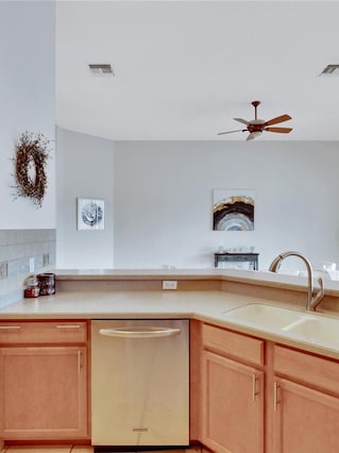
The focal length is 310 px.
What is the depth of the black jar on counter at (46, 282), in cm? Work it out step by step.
Edge pixels: (46, 272), (46, 295)
Physical span ~ 17.7 cm
Apparent span = 295 - 272 = 23 px
Depth = focal length * physical span / apparent span = 310 * 17.7 / 23 = 238.6 cm
